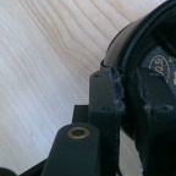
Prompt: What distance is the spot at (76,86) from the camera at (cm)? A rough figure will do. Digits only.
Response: 21

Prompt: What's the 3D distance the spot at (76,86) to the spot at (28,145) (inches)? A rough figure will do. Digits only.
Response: 3

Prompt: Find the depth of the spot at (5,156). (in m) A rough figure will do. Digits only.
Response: 0.24

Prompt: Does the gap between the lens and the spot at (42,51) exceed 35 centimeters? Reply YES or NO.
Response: NO

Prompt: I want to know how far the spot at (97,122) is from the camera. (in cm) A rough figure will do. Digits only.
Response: 8

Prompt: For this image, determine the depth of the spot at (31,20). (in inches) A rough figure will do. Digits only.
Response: 9

